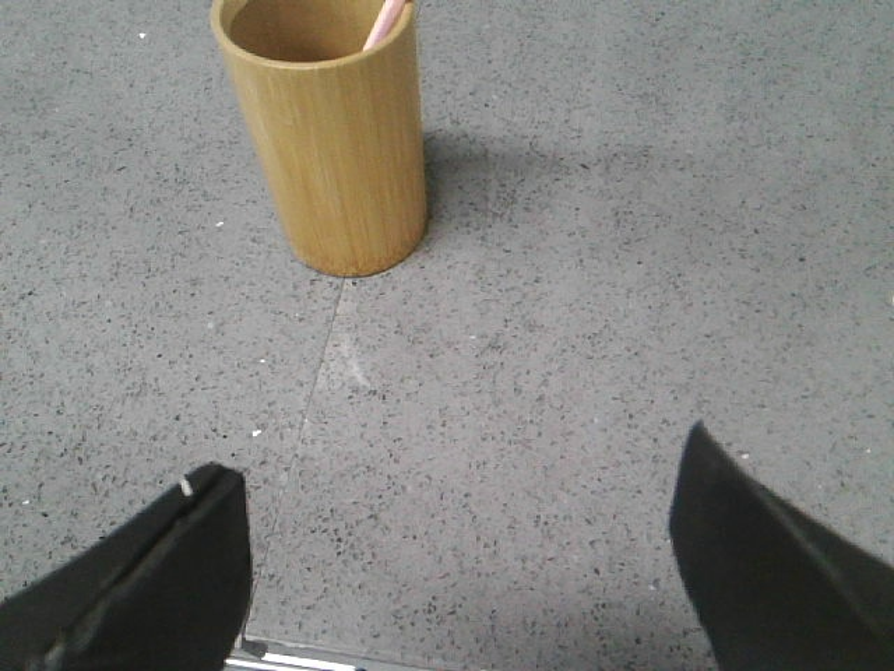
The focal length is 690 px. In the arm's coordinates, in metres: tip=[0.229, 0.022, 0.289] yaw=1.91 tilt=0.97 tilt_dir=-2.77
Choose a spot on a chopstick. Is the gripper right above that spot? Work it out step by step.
Chopstick: pixel (380, 28)
Where the gripper would land: below the image
Gap right in the image ≈ -0.032 m
Gap up in the image ≈ 0.223 m
Image right, in the arm's axes = (cos(yaw), sin(yaw)) = (cos(1.91), sin(1.91)) = (-0.333, 0.943)
Image up, in the arm's axes = (-sin(yaw), cos(yaw)) = (-0.943, -0.333)
Move = gap right × image right + gap up × image up = -0.032 × (-0.333, 0.943) + 0.223 × (-0.943, -0.333) = (-0.200, -0.104) m
New position = tip + move = (0.229, 0.022) + (-0.200, -0.104) = (0.029, -0.082) m
Length of the move = √((-0.200)² + (-0.104)²) = 0.225 m
Lined up (within 0.02 m)? 0.225 ≥ 0.02, so no
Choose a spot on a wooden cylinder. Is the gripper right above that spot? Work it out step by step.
Wooden cylinder: pixel (330, 108)
Where the gripper would land: below the image
Gap right in the image ≈ -0.051 m
Gap up in the image ≈ 0.187 m
Image right, in the arm's axes = (cos(yaw), sin(yaw)) = (cos(1.91), sin(1.91)) = (-0.333, 0.943)
Image up, in the arm's axes = (-sin(yaw), cos(yaw)) = (-0.943, -0.333)
Move = gap right × image right + gap up × image up = -0.051 × (-0.333, 0.943) + 0.187 × (-0.943, -0.333) = (-0.159, -0.110) m
New position = tip + move = (0.229, 0.022) + (-0.159, -0.110) = (0.070, -0.088) m
Length of the move = √((-0.159)² + (-0.110)²) = 0.193 m
Lined up (within 0.02 m)? 0.193 ≥ 0.02, so no
